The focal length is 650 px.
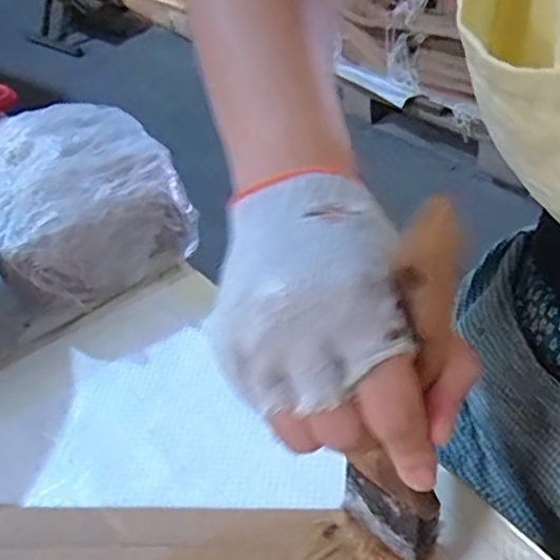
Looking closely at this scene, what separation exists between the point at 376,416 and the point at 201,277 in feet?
0.780

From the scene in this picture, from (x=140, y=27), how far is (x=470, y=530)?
7.810ft

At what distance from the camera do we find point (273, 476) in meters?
0.311

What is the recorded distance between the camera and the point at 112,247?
0.399 metres

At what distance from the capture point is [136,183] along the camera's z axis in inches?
16.28

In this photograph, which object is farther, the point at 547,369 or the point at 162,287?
the point at 162,287

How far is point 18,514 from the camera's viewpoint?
312mm

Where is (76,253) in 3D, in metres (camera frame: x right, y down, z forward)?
(-0.115, -0.013, 0.389)

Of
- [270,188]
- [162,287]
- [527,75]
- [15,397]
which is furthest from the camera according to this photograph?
[162,287]

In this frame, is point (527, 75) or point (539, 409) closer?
point (527, 75)

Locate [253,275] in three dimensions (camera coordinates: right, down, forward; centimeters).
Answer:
(-0.8, -0.1, 22.1)

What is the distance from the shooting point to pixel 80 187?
1.333 ft

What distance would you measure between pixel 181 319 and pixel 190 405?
64 mm

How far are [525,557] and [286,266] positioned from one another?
16.6 cm

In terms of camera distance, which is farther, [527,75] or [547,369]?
[547,369]

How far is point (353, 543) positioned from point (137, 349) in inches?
6.87

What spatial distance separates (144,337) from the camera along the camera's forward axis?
15.29 inches

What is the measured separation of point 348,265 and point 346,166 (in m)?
0.069

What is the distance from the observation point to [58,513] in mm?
309

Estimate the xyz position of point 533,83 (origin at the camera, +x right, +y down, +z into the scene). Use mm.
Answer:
(78, -60, 202)

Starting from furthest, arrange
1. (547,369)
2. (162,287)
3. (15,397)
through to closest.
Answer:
1. (162,287)
2. (15,397)
3. (547,369)

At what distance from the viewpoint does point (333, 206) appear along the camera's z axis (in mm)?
241

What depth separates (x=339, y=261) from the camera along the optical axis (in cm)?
21.0
